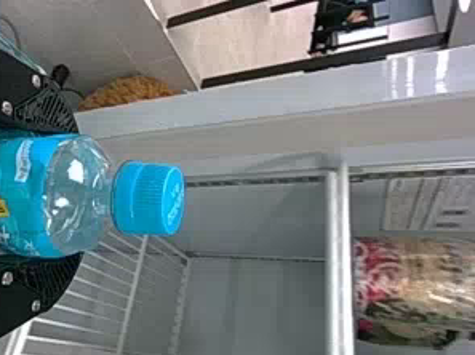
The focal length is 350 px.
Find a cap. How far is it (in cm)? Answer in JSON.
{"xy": [147, 192], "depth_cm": 14.7}
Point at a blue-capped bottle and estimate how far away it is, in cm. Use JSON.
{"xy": [13, 192], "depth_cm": 13.7}
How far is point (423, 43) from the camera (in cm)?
102.6
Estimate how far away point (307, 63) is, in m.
1.16
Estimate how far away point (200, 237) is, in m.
0.56
